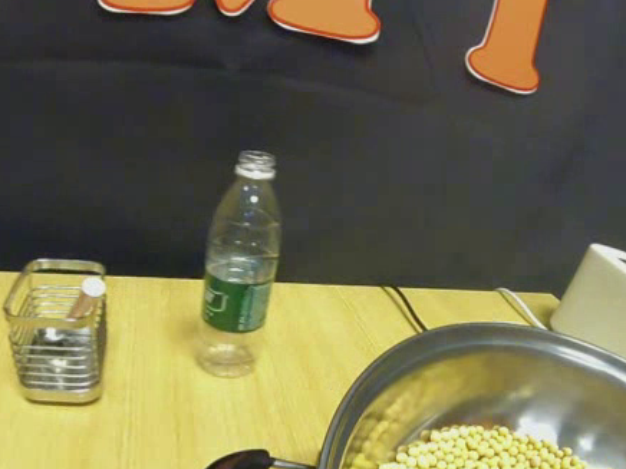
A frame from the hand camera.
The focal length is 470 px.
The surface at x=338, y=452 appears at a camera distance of 14cm.
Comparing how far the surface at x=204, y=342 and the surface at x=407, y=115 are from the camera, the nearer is the surface at x=204, y=342.
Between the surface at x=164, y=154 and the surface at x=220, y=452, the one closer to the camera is the surface at x=220, y=452.
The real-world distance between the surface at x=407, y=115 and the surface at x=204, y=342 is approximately 48cm.
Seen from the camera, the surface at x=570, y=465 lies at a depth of 22cm.
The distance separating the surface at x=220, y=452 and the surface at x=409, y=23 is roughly 66cm.
